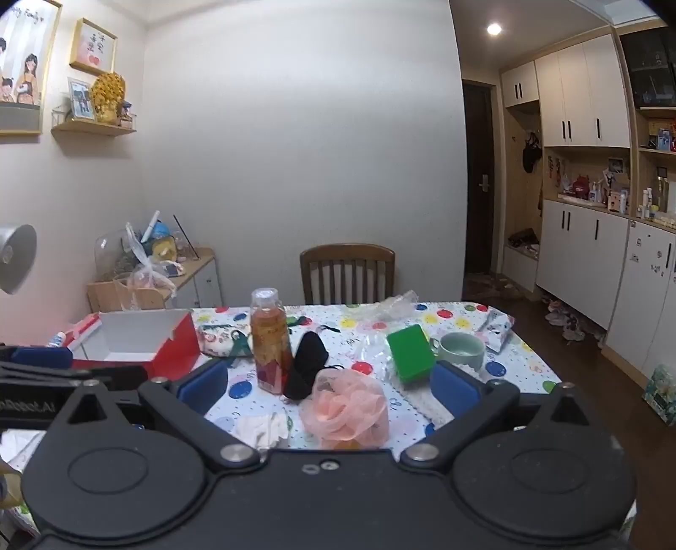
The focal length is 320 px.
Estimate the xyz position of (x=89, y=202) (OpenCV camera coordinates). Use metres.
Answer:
(-0.907, -0.321, 0.888)

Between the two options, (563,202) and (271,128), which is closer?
(271,128)

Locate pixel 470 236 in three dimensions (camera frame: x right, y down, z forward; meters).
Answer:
(1.419, -0.531, 2.995)

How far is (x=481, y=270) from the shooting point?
10.244ft

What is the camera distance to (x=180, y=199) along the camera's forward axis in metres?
1.353

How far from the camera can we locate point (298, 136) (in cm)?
129.2

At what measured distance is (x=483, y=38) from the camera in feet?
5.886

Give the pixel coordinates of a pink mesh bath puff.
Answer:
(347, 408)

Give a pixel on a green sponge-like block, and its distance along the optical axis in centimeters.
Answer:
[412,351], 52.1 centimeters

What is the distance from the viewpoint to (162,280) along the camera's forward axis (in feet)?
3.179

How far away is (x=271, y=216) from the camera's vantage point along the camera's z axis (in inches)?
55.52

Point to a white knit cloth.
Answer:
[422, 400]

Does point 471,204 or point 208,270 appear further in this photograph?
point 471,204

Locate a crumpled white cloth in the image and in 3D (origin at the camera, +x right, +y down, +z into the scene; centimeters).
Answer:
[264, 427], at (-9.8, 20.2, 41.8)

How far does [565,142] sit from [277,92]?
2093mm

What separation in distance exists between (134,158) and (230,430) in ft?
4.456

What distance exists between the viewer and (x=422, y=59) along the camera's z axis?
3.842ft

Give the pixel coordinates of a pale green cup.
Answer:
(462, 348)

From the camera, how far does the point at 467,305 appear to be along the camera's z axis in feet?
2.701

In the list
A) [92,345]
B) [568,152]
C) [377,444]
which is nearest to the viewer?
[377,444]

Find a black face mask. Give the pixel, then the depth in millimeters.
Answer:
[306, 368], 524 millimeters

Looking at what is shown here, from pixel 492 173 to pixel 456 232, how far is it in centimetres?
188.5

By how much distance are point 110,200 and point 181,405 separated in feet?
4.411
